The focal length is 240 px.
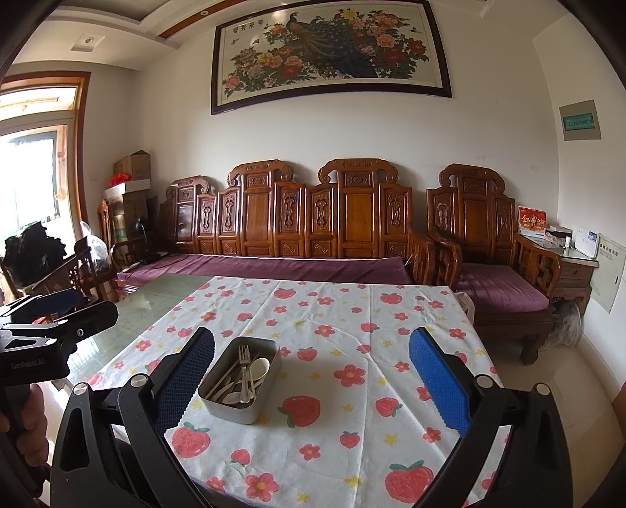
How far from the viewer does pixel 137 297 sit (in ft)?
2.826

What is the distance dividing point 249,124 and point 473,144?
163.1 cm

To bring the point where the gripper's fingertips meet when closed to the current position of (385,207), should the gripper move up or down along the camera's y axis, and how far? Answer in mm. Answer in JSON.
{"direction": "up", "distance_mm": 394}

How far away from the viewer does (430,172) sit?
1.382 metres

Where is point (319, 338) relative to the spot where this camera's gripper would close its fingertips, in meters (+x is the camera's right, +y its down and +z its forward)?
(0.019, 0.164, 0.499)

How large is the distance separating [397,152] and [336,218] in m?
0.617

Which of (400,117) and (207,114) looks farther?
(207,114)

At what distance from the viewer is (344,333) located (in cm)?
64.3

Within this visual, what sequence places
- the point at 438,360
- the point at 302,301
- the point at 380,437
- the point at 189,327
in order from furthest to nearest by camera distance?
1. the point at 302,301
2. the point at 189,327
3. the point at 380,437
4. the point at 438,360

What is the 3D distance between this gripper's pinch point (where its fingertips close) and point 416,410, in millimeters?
403

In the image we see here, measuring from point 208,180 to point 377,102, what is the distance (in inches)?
55.87

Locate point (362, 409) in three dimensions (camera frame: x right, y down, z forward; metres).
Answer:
(0.099, 0.282, 0.397)

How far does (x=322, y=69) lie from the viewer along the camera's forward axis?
1.280 metres

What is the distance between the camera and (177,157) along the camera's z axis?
69.51 inches

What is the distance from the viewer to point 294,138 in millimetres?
1525

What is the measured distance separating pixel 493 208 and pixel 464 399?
173.0 cm

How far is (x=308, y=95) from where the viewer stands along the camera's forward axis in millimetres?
1393

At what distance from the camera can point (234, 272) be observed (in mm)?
1397

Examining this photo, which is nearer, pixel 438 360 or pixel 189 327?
pixel 438 360

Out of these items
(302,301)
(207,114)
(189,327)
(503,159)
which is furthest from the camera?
(207,114)

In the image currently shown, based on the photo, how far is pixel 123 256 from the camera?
60.13 inches

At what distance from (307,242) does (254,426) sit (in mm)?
1319

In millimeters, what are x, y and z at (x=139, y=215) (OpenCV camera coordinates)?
(-1565, -443, 1754)

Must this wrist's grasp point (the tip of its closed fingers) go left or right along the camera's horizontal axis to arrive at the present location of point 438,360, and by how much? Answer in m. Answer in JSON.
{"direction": "right", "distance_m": 0.053}

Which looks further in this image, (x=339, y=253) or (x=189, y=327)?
(x=339, y=253)

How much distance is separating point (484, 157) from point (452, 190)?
39.2 cm

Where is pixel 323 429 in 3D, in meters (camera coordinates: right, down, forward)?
(0.021, 0.299, 0.359)
